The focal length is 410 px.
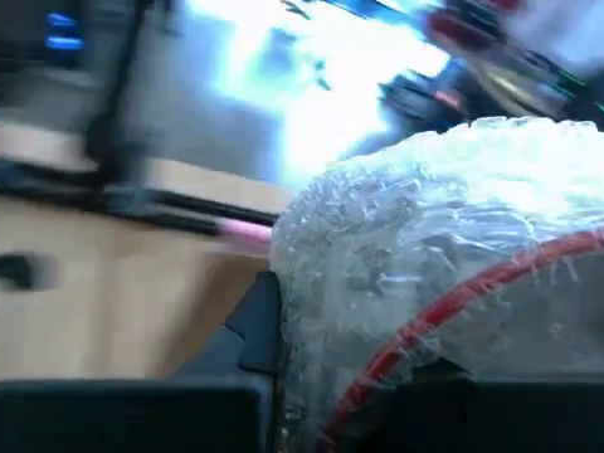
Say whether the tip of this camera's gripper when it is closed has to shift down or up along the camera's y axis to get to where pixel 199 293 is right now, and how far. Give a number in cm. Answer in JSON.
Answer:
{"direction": "down", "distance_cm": 8.6}

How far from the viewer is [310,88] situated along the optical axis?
2.965 meters

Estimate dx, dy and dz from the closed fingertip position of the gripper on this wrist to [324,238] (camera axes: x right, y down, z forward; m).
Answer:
(0.005, -0.016, -0.014)

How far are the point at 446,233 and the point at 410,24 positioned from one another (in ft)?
12.540

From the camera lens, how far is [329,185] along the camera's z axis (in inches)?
4.30

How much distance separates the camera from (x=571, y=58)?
328.8cm

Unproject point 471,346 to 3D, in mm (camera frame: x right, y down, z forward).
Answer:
(27, 20, 69)

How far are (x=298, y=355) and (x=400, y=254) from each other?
28mm

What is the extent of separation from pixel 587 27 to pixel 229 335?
13.166ft

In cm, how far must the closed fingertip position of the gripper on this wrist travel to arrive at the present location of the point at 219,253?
61.0

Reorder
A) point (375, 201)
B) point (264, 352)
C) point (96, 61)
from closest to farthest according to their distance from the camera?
1. point (264, 352)
2. point (375, 201)
3. point (96, 61)

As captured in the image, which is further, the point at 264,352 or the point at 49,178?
the point at 49,178

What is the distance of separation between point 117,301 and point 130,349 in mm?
74

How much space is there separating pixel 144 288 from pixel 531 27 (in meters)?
3.747

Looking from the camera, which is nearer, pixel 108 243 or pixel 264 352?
pixel 264 352

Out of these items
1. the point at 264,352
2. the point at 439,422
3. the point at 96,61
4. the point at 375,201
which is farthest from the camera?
the point at 96,61

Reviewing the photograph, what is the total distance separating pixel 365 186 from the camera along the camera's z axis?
0.328 feet

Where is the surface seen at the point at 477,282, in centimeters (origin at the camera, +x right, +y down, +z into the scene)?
(2.8, 0.9, 6.9)

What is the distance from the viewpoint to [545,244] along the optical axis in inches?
2.77

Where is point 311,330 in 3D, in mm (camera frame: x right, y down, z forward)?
(2, 20, 81)

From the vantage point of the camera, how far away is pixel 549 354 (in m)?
0.072

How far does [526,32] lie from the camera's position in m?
3.334

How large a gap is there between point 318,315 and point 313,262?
0.015 meters

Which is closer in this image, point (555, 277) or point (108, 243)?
point (555, 277)

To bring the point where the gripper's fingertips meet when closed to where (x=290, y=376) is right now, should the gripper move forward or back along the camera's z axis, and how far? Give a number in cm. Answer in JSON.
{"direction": "back", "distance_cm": 3.0}

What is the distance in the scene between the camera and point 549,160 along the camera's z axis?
96mm

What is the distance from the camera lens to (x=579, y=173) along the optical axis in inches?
3.56
